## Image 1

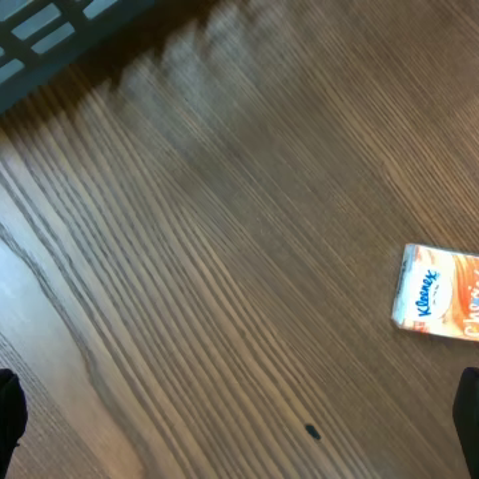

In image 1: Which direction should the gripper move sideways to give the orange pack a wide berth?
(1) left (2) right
1
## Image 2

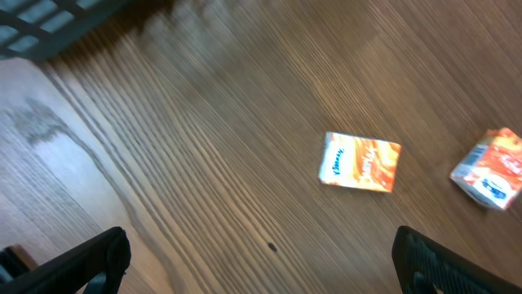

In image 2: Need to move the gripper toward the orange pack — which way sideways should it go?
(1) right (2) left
1
